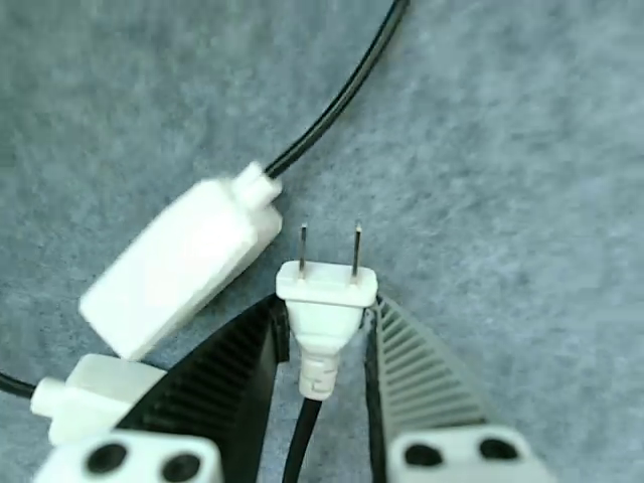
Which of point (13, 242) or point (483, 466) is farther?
point (13, 242)

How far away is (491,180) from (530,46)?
33 mm

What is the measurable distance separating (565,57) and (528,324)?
0.076 m

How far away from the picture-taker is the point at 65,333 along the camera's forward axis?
0.153 meters

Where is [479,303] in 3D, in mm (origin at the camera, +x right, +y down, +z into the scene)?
(48, 18, 139)

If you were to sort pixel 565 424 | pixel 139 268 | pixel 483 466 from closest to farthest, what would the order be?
pixel 483 466
pixel 139 268
pixel 565 424

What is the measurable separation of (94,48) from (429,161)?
9.1cm

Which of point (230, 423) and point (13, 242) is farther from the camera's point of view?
point (13, 242)

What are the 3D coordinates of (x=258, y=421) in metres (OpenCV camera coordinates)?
(-0.015, 0.040, 0.102)

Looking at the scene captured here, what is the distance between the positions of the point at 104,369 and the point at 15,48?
9.5cm

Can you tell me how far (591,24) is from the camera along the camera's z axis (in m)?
0.105

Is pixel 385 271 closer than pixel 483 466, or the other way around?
pixel 483 466

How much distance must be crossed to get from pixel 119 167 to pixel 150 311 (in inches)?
1.70

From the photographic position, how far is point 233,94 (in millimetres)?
118

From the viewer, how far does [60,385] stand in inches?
5.36

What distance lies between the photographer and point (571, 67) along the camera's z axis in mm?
109

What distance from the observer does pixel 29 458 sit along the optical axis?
0.177m

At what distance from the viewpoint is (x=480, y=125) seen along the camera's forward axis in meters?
0.117

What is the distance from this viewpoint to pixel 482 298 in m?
0.138

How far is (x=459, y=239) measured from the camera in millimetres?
130

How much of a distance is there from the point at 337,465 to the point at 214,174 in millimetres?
116

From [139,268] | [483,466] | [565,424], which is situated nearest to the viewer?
[483,466]

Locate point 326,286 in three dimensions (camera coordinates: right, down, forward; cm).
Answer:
(0.1, 1.1, 11.9)
